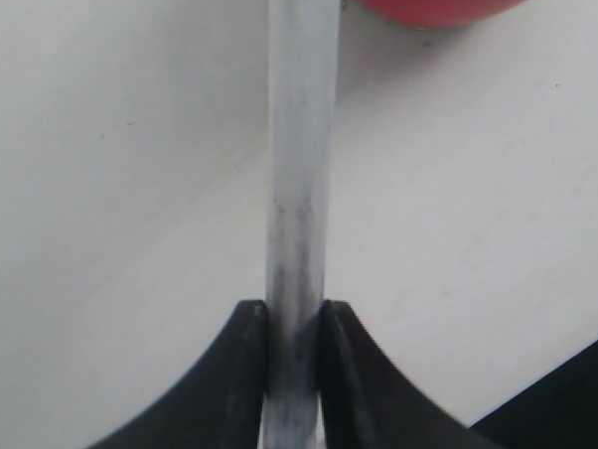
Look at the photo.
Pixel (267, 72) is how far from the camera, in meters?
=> Somewhere near 0.273 meters.
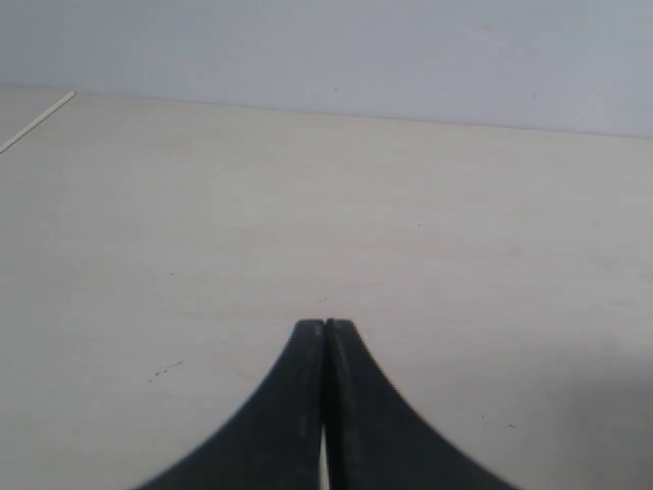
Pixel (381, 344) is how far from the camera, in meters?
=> Somewhere near 0.348 meters.
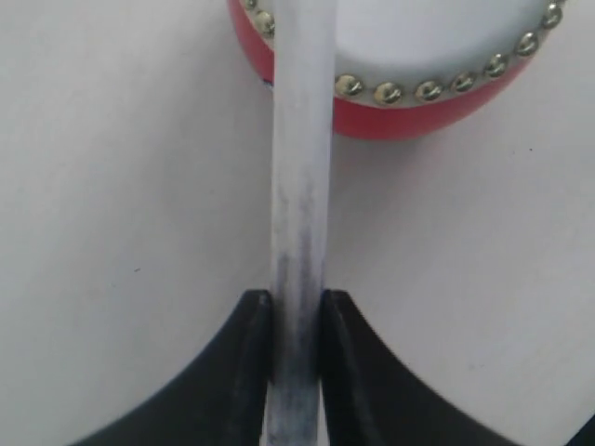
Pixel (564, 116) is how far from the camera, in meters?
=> Somewhere near 0.251 meters.
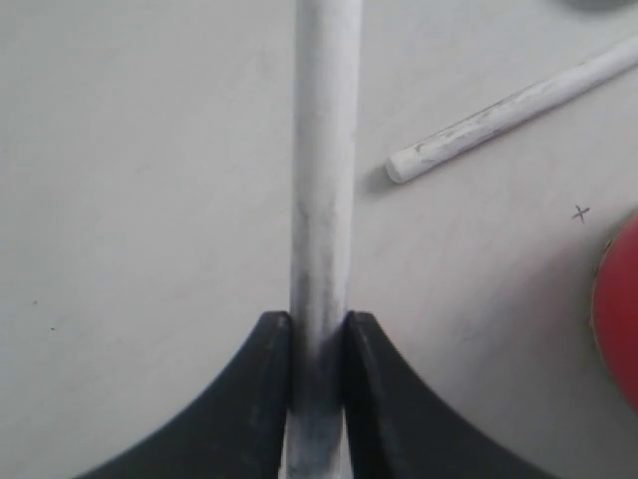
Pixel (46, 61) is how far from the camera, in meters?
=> Somewhere near 0.261 meters.
